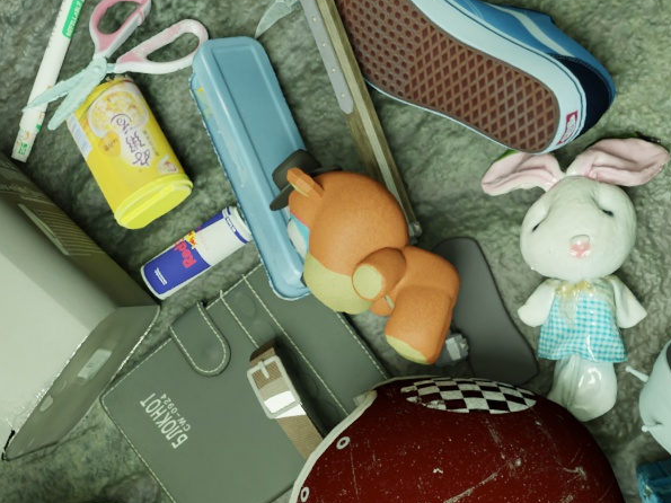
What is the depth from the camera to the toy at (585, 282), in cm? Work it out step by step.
Edge pixels: (623, 138), (583, 422)
Physical size parallel to the image plane ≈ 19.8 cm
Size in pixels = √((623 - 583)² + (422 - 138)²) = 287 px
Focal length ≈ 1030 px
Depth = focal length × physical size / size in pixels = 1030 × 19.8 / 287 = 71.1 cm
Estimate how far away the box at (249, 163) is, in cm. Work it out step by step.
Edge pixels: (205, 42), (309, 293)
Physical size parallel to the image plane ≈ 21.2 cm
Size in pixels = √((309 - 205)² + (293 - 42)²) = 272 px
Depth = focal length × physical size / size in pixels = 1030 × 21.2 / 272 = 80.3 cm
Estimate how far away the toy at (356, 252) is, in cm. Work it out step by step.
Edge pixels: (281, 165), (442, 351)
Physical size parallel to the image plane ≈ 17.1 cm
Size in pixels = √((442 - 281)² + (351 - 165)²) = 246 px
Depth = focal length × physical size / size in pixels = 1030 × 17.1 / 246 = 71.6 cm
